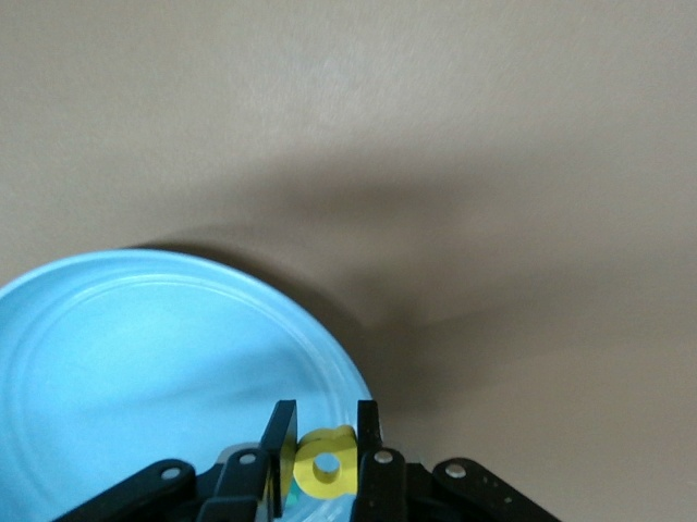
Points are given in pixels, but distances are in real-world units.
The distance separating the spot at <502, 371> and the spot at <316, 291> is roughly 100 mm.
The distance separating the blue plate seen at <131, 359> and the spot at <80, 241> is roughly 59 mm.
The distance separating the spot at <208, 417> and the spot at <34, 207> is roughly 125 mm.
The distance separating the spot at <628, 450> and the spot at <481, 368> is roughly 96 mm.
